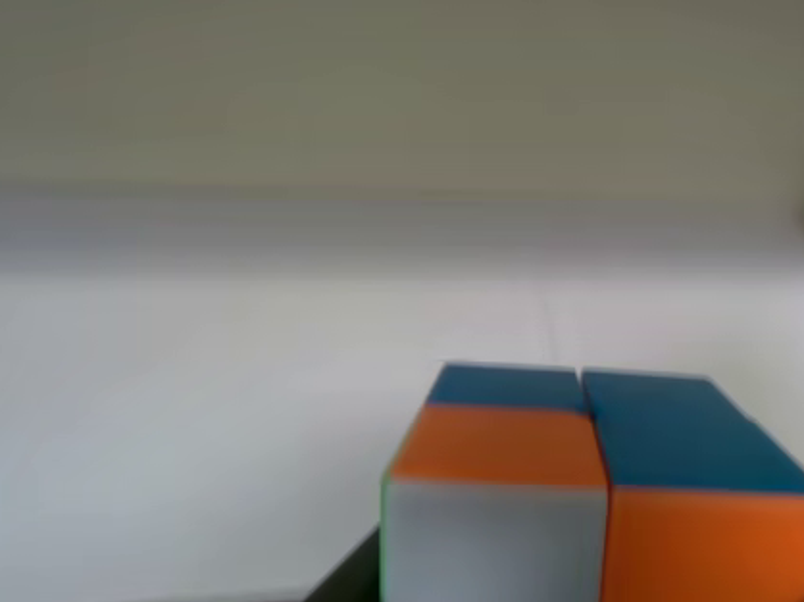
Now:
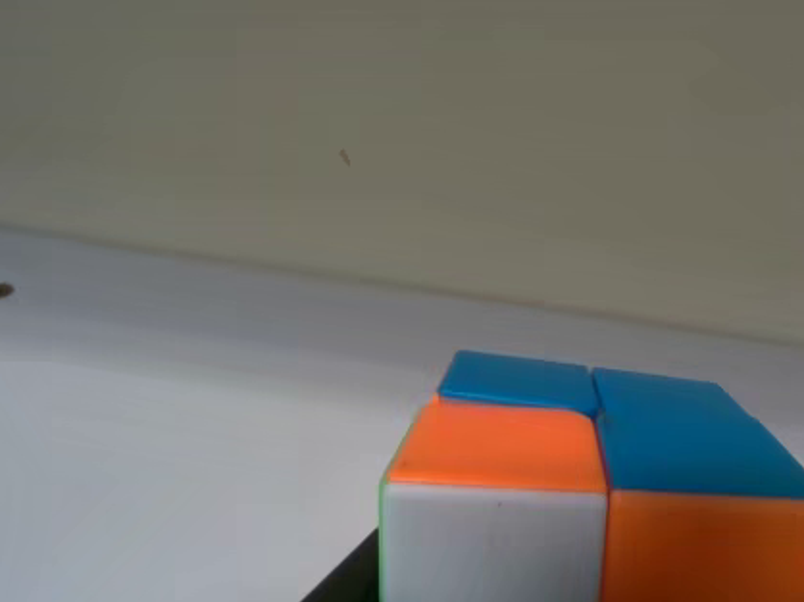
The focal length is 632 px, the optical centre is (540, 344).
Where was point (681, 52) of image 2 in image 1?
[434, 27]
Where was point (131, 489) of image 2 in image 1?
[137, 360]
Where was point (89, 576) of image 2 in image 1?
[138, 407]
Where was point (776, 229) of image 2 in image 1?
[519, 134]
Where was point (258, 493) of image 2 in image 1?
[216, 350]
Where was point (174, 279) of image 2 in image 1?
[90, 211]
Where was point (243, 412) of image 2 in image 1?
[186, 304]
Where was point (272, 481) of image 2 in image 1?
[222, 343]
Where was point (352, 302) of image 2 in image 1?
[234, 212]
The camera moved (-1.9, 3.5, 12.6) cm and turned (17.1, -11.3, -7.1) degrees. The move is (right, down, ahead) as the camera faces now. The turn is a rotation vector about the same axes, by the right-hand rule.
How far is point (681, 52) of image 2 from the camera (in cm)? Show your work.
In image 1: (434, 27)
Lens distortion: small
Without the rotation = (434, 27) rotated by (-17.1, 11.3, 7.1) degrees = (589, 237)
Disparity in y = 237 - 52 = 185 px
Pixels from centre = 237 - 344 = -107 px
Depth = (focal length * move down - pixels from centre * move ahead) / disparity = (632 * 3.5 - (-107) * 12.6) / 185 = (2212 - (-1348.2)) / 185 = 3560.2 / 185 = 19.2 cm
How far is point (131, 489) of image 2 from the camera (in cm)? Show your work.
In image 1: (137, 360)
Lens distortion: small
Without the rotation = (137, 360) rotated by (-17.1, 11.3, 7.1) degrees = (273, 504)
Disparity in x = 273 - 131 = 142 px
Pixels from centre = 273 - 540 = -267 px
Depth = (focal length * move right - pixels from centre * move ahead) / disparity = (632 * (-1.9) - (-267) * 12.6) / 142 = (-1200.8 - (-3364.2)) / 142 = 2163.4 / 142 = 15.2 cm
